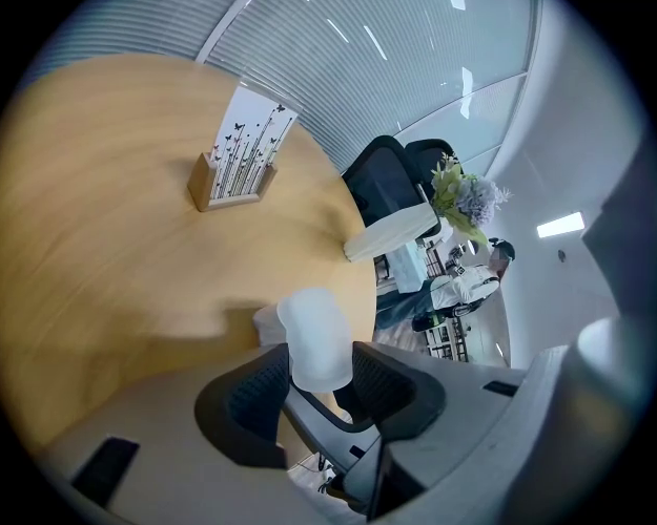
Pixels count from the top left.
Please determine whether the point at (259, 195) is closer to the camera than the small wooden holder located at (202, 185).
No
